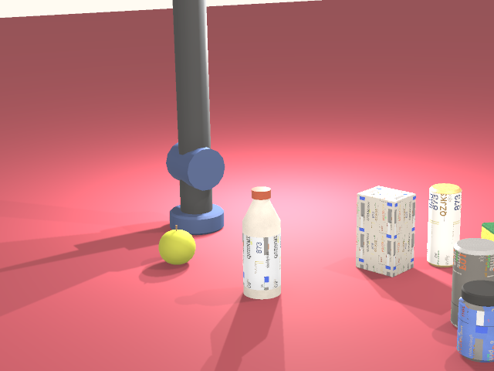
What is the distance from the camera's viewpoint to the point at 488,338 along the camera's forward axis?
1312mm

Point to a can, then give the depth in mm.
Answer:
[443,223], 1652 mm

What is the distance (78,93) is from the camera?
3.31 m

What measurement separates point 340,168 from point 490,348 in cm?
103.9

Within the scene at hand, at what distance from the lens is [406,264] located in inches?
65.31

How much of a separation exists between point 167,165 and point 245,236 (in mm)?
395

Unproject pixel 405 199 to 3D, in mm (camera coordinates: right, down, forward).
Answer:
(258, 23, 1622)

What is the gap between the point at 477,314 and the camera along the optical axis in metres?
1.31

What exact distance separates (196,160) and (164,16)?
3.88 m

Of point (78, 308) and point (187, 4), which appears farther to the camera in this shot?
point (187, 4)

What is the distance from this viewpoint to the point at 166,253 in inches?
66.26

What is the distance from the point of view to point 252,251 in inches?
60.46

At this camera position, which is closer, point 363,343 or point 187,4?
point 363,343

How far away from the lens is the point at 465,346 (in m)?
1.33

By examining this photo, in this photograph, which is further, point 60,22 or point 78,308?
point 60,22

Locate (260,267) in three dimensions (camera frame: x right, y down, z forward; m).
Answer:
(0.021, 0.127, 1.538)

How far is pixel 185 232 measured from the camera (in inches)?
66.97

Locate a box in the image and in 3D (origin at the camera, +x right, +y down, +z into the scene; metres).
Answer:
(385, 230), at (0.226, 0.074, 1.625)

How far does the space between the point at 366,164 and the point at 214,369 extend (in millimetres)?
1116
